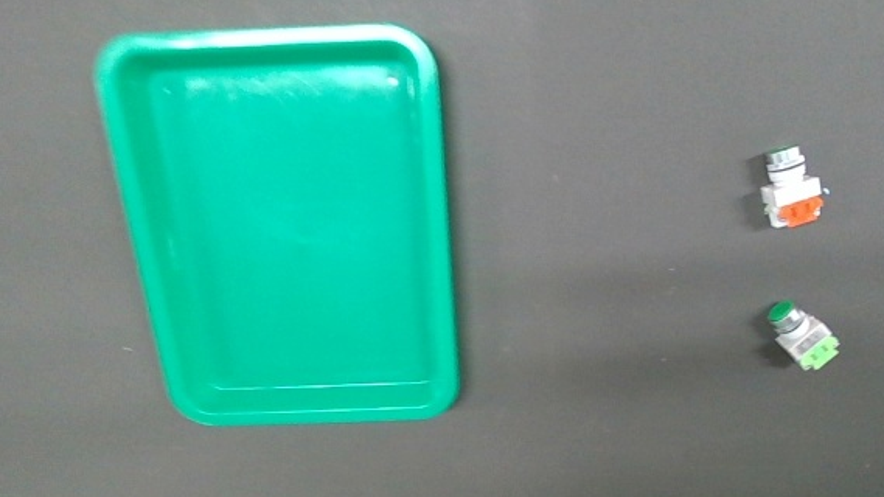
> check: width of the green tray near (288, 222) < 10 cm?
Nope
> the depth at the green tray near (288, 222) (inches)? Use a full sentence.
The distance from the camera to the green tray near (288, 222) is 20.7 in.
